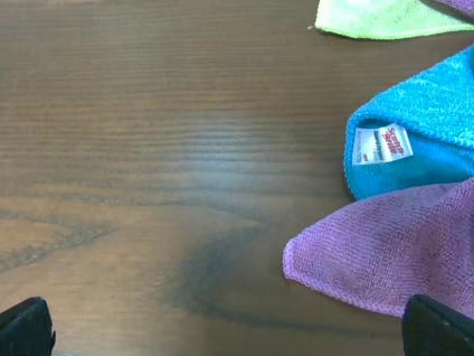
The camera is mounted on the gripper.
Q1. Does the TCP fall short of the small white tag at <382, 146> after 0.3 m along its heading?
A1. No

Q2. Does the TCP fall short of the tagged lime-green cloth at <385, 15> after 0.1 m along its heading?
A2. Yes

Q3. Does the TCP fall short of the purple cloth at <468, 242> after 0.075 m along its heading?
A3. No

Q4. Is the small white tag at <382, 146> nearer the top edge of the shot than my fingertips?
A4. Yes

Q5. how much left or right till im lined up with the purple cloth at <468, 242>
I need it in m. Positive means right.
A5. +0.099

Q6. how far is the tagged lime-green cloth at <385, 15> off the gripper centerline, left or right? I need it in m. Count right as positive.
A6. +0.106

